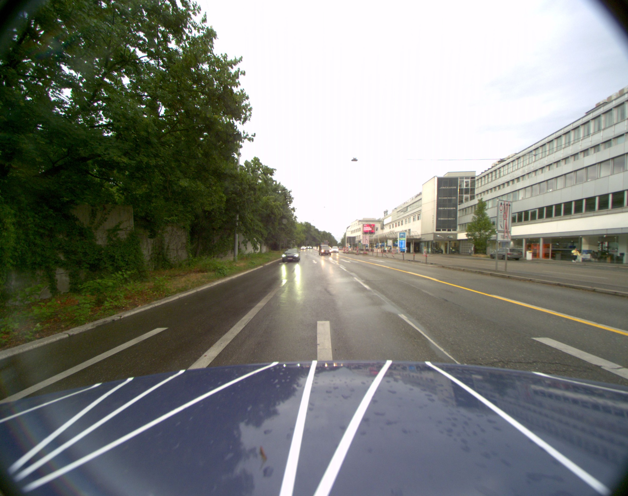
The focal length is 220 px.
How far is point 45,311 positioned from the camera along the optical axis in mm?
5720

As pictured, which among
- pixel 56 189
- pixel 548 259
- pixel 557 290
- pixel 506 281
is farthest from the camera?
pixel 548 259

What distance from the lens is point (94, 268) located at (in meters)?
7.91

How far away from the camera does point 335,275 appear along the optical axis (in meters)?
12.4

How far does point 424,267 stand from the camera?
53.2ft

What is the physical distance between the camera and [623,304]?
5800 millimetres

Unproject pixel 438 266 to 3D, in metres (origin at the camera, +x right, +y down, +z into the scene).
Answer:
(9.62, 1.23, 17.20)

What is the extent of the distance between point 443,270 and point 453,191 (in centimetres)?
4900

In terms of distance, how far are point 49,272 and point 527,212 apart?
2114 inches

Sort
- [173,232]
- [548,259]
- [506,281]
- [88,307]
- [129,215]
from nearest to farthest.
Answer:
[88,307] → [129,215] → [506,281] → [173,232] → [548,259]

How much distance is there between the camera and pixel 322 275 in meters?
12.6

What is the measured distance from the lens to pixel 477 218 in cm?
3861

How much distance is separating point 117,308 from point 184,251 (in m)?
8.01

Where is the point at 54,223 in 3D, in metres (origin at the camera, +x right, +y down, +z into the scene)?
(-8.25, -0.85, 6.97)

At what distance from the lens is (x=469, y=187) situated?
173 feet

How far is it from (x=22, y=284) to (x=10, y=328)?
328 centimetres

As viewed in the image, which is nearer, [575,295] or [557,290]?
[575,295]

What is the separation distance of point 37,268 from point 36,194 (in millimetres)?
2304

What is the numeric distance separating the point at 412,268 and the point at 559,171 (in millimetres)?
28977

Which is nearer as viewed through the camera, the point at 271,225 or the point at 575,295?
the point at 575,295

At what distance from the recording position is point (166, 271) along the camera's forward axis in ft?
42.1

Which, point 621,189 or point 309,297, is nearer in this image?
point 309,297

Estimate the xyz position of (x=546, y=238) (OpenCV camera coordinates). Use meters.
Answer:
(35.57, -1.79, 33.89)
